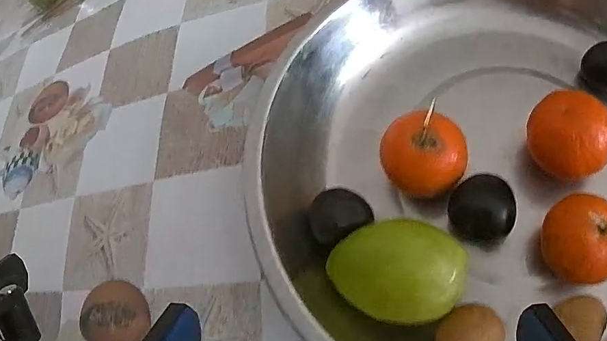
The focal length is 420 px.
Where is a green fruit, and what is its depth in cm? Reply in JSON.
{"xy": [400, 270], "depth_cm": 14.2}
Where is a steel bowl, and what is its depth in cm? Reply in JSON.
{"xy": [484, 33], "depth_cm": 21.1}
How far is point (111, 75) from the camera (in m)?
0.26
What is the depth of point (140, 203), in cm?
21.1
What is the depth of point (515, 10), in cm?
20.7
